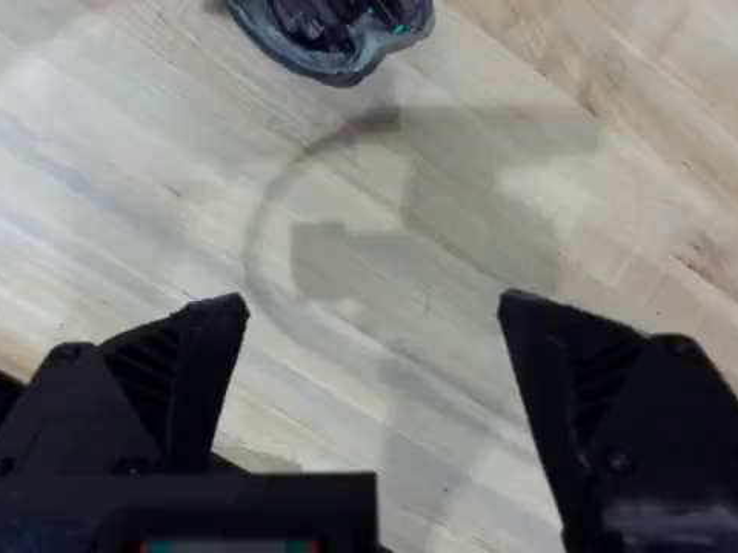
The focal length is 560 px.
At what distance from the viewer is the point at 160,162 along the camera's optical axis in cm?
39.7

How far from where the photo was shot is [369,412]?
453 millimetres

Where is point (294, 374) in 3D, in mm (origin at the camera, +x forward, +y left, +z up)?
(443, 59, -77)

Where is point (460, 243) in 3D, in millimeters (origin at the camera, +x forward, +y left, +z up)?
(416, -68, 25)

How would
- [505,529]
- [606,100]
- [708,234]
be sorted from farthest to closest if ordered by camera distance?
[505,529] → [708,234] → [606,100]

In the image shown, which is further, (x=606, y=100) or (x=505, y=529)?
(x=505, y=529)

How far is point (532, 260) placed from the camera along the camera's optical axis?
0.421 metres

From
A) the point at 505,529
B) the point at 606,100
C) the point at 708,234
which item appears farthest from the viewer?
the point at 505,529

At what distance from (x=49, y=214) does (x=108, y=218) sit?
1.65 inches

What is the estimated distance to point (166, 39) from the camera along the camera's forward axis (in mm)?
375

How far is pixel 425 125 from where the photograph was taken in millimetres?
393

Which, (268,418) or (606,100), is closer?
(606,100)

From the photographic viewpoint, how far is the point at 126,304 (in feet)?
1.395

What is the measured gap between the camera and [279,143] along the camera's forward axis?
39.5cm

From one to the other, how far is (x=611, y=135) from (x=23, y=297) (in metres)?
0.447

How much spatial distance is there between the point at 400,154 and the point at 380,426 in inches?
8.55

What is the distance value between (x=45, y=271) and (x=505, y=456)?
38.8 cm

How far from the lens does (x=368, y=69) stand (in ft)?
1.246

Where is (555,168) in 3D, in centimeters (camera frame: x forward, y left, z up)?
(40.3, -13.4, 7.8)

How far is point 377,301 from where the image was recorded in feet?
1.404

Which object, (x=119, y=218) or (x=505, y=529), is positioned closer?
(x=119, y=218)

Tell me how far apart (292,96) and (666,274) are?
306 millimetres

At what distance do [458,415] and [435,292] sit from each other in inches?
4.20
